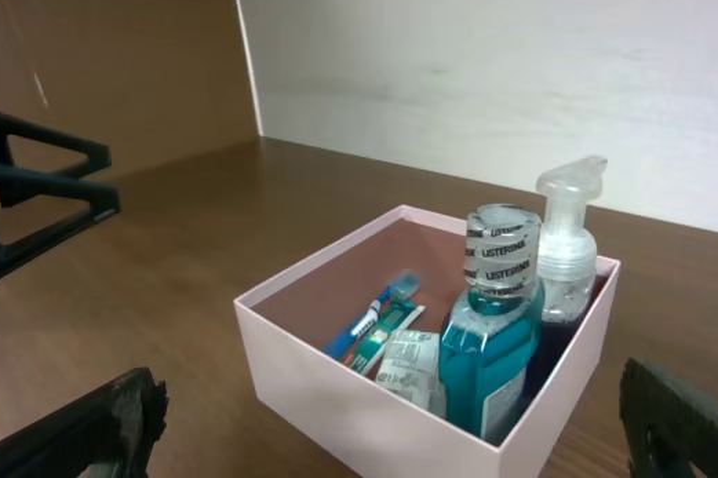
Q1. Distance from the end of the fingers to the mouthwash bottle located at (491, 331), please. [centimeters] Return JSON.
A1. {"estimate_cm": 11}

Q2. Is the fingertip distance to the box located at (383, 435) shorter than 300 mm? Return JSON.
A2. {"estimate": true}

